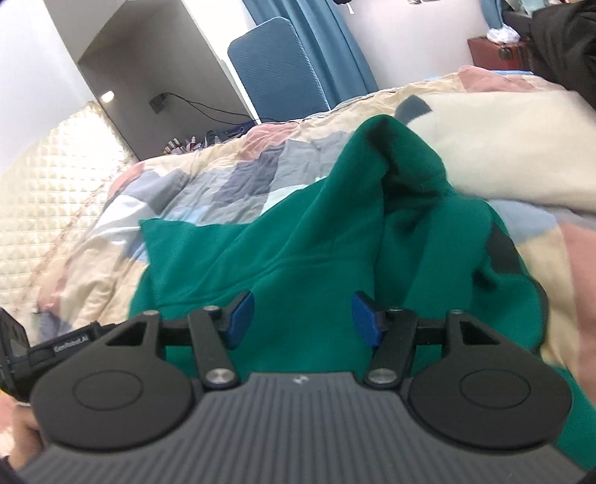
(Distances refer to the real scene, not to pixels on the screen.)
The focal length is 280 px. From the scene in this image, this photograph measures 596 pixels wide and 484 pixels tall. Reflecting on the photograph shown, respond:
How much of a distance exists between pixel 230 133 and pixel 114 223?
937mm

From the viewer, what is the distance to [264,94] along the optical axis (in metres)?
1.31

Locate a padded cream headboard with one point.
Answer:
[44, 185]

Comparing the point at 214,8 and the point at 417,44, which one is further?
the point at 417,44

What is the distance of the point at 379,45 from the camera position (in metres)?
1.71

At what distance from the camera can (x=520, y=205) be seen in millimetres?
221

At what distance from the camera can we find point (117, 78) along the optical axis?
107.3 cm

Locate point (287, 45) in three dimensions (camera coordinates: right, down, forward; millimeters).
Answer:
(-80, -900, 1112)

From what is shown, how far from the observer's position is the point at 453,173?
0.28m

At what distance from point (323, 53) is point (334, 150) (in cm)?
163.7

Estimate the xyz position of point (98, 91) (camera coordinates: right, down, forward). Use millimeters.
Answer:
(-1050, -724, 978)

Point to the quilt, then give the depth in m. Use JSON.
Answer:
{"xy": [224, 178], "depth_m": 0.699}

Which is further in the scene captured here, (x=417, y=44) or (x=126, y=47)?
(x=417, y=44)

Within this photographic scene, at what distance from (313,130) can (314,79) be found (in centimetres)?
73.7

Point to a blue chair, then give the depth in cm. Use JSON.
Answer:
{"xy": [275, 67], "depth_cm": 119.6}

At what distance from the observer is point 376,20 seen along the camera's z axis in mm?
1568

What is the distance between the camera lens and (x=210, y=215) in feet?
1.92

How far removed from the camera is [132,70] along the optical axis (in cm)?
115.7

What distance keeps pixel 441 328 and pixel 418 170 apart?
16.6 cm

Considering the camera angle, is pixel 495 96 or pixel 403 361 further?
pixel 495 96
